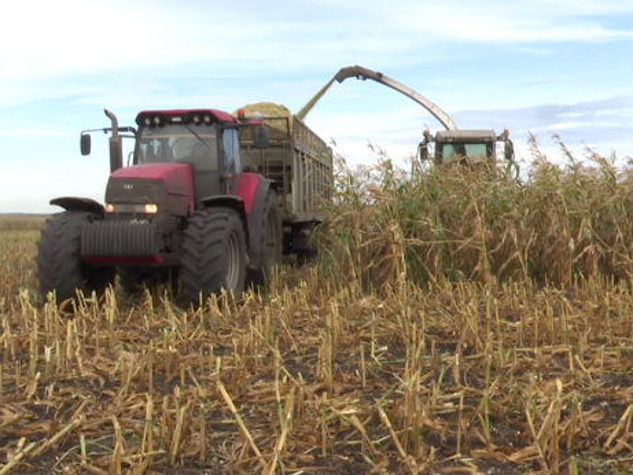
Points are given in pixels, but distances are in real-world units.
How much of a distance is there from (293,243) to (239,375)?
6602mm

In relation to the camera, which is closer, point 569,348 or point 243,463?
point 243,463

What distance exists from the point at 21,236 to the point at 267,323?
1954 centimetres

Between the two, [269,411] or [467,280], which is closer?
[269,411]

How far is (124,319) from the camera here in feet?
23.5

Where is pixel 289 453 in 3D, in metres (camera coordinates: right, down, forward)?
(-0.11, 0.91, 3.50)

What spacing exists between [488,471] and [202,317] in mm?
3680

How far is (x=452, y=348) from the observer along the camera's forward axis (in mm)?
5635

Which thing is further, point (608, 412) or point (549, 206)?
point (549, 206)

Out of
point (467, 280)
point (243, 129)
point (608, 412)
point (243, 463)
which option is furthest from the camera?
point (243, 129)

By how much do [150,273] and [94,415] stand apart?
4.53 meters

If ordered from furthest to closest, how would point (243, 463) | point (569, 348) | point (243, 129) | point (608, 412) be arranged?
point (243, 129), point (569, 348), point (608, 412), point (243, 463)

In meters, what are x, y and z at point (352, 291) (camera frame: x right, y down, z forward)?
(0.33, 0.50, 7.63)

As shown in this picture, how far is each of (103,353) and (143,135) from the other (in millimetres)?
3687

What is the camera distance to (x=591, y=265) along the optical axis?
832 centimetres

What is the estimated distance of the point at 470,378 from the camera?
4.80 metres

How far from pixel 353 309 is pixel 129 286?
10.1ft

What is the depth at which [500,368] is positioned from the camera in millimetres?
4857

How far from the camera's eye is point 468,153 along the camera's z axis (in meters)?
16.7

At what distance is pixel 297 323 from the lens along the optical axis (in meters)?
6.61

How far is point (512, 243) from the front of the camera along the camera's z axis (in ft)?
27.8

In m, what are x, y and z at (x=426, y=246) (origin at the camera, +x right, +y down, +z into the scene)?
(1.14, 0.09, 8.64)

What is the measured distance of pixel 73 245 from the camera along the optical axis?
24.3 feet
